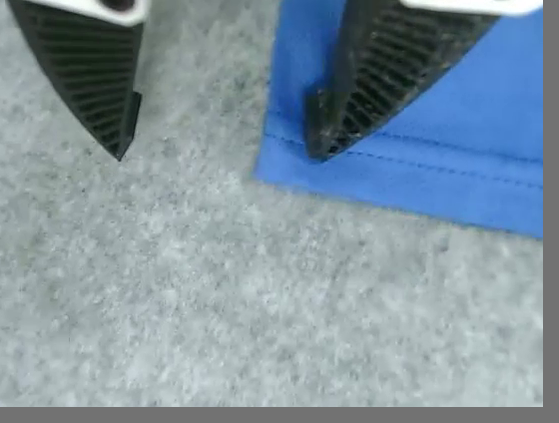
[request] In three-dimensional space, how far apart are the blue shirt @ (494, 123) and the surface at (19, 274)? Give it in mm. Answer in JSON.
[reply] {"result_mm": 148}
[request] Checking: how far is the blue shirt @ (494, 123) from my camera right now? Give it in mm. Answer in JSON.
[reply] {"result_mm": 122}
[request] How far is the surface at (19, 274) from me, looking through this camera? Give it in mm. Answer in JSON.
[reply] {"result_mm": 145}
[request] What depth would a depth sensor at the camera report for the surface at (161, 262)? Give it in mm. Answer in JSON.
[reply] {"result_mm": 137}
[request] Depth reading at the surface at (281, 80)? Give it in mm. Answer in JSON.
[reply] {"result_mm": 129}
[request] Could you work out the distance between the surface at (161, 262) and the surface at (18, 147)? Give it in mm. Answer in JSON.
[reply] {"result_mm": 60}
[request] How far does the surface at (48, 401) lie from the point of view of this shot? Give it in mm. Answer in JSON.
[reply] {"result_mm": 141}
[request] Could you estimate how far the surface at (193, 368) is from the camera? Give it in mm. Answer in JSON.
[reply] {"result_mm": 133}
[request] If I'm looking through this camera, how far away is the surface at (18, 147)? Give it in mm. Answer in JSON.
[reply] {"result_mm": 147}
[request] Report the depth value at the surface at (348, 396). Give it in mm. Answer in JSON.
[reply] {"result_mm": 125}
